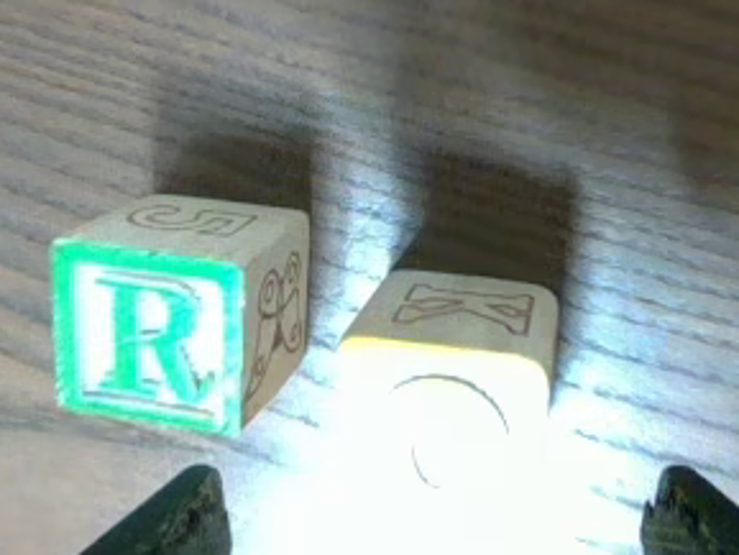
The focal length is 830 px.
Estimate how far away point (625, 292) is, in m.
0.138
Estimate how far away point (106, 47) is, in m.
0.143
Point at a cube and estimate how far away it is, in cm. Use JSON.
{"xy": [448, 351], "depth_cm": 11.4}
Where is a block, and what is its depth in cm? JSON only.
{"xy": [180, 274], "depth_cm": 11.8}
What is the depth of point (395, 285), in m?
0.135
